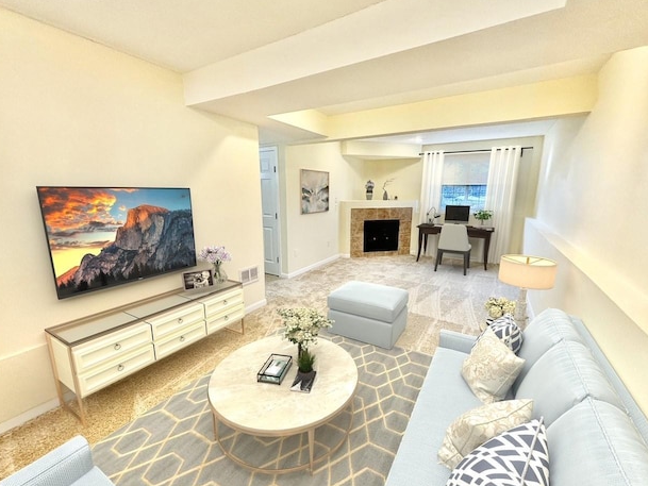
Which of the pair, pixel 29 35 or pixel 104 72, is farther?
pixel 104 72

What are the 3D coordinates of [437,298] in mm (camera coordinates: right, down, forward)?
(1608, 779, 3915)

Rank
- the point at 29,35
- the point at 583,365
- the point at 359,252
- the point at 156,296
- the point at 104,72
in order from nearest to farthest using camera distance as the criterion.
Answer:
1. the point at 583,365
2. the point at 29,35
3. the point at 104,72
4. the point at 156,296
5. the point at 359,252

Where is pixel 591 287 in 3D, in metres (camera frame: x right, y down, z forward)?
(1.66, 0.28, 1.71)

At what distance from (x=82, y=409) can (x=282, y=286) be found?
2.83 m

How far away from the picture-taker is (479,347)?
1585 millimetres

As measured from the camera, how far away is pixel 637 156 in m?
1.60

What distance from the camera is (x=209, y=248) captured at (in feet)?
8.94

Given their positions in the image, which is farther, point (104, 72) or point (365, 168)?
point (365, 168)

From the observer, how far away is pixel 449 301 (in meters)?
3.80

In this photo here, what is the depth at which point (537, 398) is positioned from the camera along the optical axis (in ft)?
3.79

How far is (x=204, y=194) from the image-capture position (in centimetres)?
283

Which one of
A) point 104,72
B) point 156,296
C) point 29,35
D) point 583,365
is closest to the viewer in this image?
point 583,365

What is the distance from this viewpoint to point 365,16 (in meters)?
1.59

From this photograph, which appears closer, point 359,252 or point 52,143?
point 52,143

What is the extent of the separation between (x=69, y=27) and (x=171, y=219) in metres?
1.40

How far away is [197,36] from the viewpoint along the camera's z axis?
6.15 ft

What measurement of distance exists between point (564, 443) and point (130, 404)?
2.47 metres

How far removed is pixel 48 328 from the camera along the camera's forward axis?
1.93m

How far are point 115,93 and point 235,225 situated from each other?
1.56m

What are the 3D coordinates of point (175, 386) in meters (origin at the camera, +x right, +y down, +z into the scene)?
(-1.16, 1.12, 2.20)

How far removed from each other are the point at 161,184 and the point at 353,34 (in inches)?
76.4

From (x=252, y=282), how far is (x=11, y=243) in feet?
6.97
